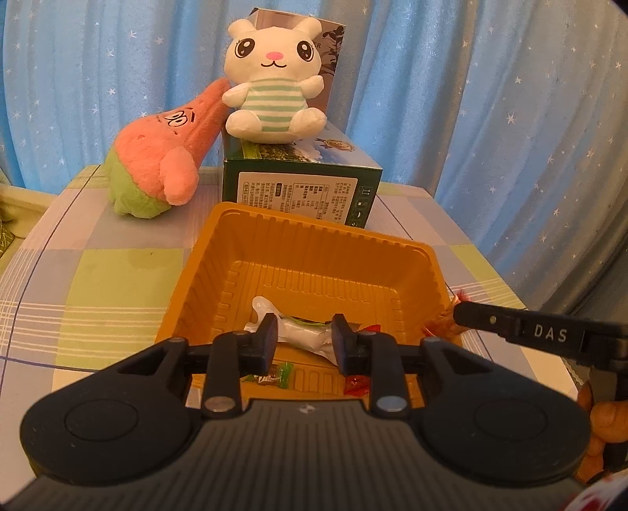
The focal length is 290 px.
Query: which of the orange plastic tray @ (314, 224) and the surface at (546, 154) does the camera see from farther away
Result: Looks like the surface at (546, 154).
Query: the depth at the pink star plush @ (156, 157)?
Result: Roughly 33.9 centimeters from the viewpoint.
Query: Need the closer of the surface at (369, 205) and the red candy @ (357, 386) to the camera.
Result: The red candy @ (357, 386), I think.
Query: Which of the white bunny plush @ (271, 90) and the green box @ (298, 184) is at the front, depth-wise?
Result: It looks like the white bunny plush is nearer.
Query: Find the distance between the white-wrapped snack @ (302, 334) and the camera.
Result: Around 27.2 centimeters.
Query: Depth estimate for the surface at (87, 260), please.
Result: Roughly 30.3 centimeters.
